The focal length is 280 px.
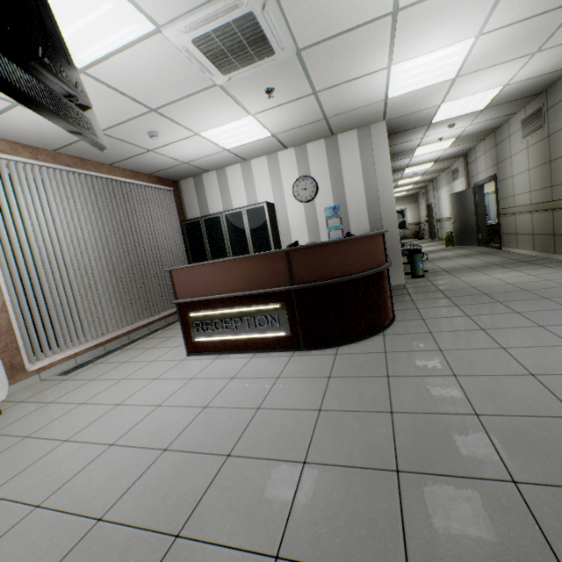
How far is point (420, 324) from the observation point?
3.46 meters

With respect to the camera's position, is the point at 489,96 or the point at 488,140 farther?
the point at 488,140

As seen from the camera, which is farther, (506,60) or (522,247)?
(522,247)

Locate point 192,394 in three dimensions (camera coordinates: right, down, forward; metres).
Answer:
(-0.84, 1.08, 2.68)

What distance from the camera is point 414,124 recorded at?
19.7ft

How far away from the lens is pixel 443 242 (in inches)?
538

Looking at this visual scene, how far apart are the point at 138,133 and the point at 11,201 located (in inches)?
75.6

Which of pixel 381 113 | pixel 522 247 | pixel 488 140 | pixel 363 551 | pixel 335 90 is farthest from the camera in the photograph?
pixel 488 140

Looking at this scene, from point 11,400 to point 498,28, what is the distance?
23.7 ft

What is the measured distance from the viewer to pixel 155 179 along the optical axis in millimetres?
6477

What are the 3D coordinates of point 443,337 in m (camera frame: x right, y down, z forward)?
(1.71, 0.60, 2.97)

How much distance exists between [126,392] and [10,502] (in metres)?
1.30

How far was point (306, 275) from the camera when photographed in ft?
10.2

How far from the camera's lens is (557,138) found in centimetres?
530

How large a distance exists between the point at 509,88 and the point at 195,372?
7019mm

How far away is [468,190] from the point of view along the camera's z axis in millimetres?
9844

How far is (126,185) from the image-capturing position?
5.52 m

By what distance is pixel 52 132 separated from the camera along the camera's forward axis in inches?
151

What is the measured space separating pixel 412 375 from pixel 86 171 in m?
5.65

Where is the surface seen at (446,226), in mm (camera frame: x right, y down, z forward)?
(8270, -2742, 14039)

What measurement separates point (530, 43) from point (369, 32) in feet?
8.34

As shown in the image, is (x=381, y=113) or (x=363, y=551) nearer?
(x=363, y=551)

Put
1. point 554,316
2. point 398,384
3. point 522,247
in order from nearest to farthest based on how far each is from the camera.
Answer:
point 398,384 → point 554,316 → point 522,247
